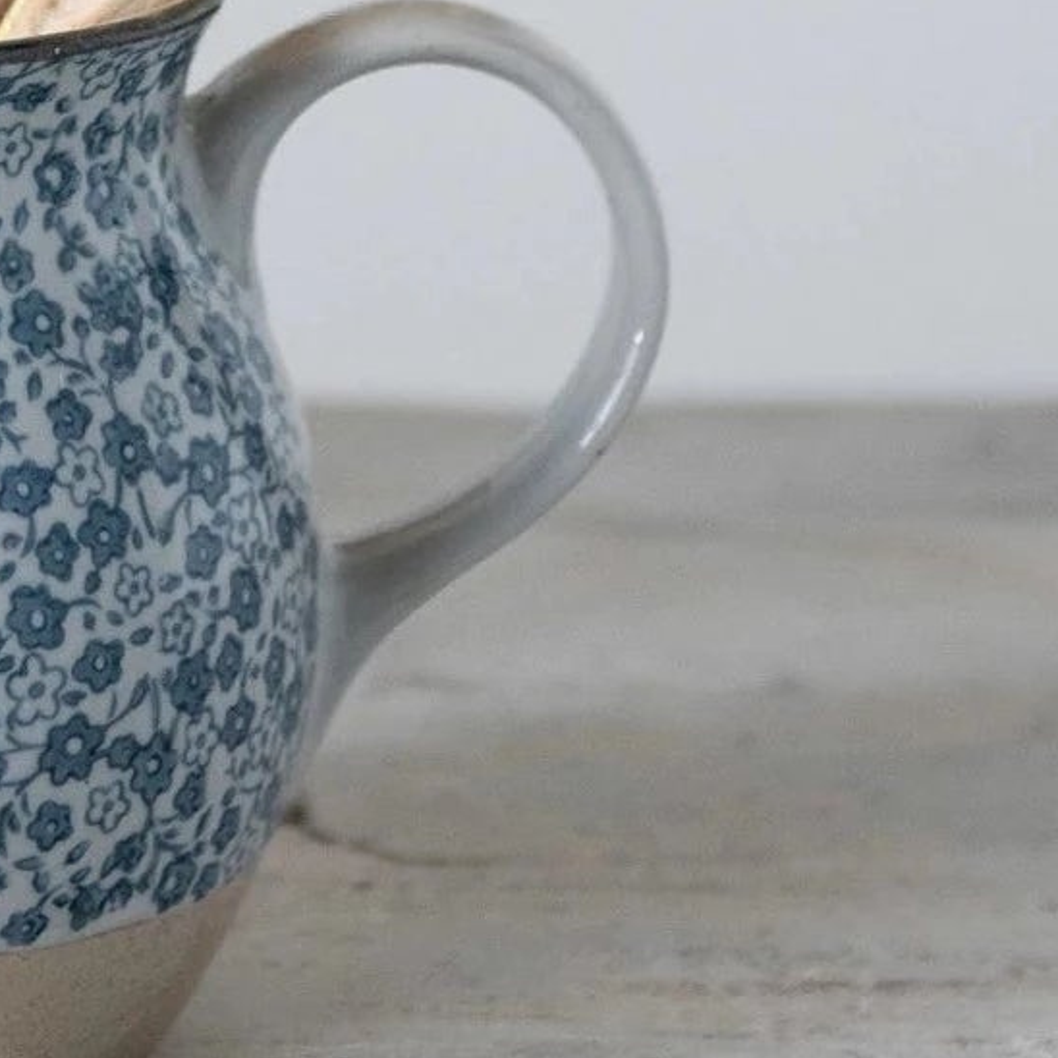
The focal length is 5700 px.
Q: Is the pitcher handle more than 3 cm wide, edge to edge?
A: Yes.
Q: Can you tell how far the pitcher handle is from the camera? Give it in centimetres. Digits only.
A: 78.9
